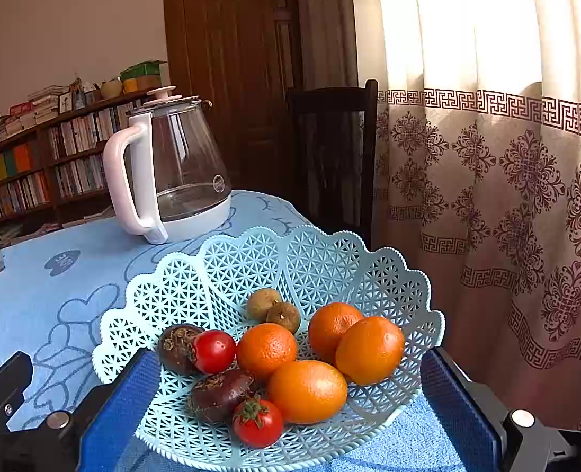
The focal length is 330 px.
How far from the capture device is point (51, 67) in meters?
1.458

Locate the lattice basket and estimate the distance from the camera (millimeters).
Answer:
(237, 257), 282 millimeters

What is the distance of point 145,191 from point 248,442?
1.078ft

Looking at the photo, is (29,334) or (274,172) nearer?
(29,334)

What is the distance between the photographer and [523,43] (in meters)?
0.432

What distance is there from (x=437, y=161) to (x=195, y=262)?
71.3 cm

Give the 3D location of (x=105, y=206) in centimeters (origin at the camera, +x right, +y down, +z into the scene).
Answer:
(-118.5, -20.9, 185.2)

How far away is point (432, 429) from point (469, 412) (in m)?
0.107

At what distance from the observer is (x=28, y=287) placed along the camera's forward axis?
0.328m

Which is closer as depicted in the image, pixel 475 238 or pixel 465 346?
pixel 475 238

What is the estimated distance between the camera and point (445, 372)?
86mm

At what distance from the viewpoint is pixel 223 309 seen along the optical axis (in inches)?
10.33

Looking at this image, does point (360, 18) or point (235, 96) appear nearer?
point (360, 18)

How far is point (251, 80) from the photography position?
1.832 meters

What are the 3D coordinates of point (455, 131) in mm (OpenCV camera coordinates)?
(411, -268, 714)

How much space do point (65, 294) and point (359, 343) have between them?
1.079 feet

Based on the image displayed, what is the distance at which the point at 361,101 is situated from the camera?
41.53 inches

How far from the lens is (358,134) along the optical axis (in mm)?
1231
